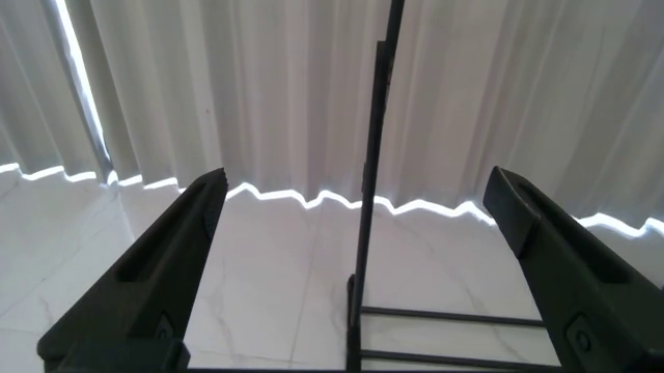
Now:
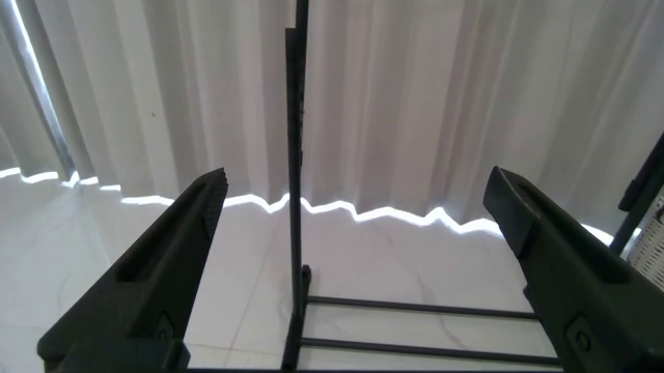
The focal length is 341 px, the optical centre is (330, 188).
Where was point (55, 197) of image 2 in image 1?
[94, 199]
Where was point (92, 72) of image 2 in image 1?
[139, 74]
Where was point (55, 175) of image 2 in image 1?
[94, 176]
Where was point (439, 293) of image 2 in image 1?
[489, 303]
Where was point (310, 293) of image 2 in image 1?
[363, 303]
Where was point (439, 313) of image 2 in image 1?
[492, 324]
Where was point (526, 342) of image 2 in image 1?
hidden
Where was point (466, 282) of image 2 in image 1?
[515, 292]
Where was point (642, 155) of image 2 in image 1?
out of view
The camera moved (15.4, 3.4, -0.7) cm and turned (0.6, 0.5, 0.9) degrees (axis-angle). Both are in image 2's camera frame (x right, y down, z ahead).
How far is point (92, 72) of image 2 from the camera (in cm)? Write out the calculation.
Match in image 1: (139, 74)
Lens distortion: small
With the camera's turn undone = (139, 74) rotated by (-0.6, -0.5, -0.9) degrees = (134, 80)
Parallax in x = 134 - 92 = 42 px
Pixels from centre = 134 - 330 = -196 px
Depth = (focal length * move right - pixels from centre * move ahead) / parallax = (341 * 15.4 - (-196) * (-0.7)) / 42 = (5251.4 - 137.2) / 42 = 5114.2 / 42 = 121.8 cm
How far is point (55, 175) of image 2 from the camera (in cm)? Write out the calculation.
Match in image 1: (94, 176)
Lens distortion: small
With the camera's turn undone = (94, 176) rotated by (-0.6, -0.5, -0.9) degrees = (90, 183)
Parallax in x = 90 - 55 = 35 px
Pixels from centre = 90 - 330 = -240 px
Depth = (focal length * move right - pixels from centre * move ahead) / parallax = (341 * 15.4 - (-240) * (-0.7)) / 35 = (5251.4 - 168) / 35 = 5083.4 / 35 = 145.2 cm
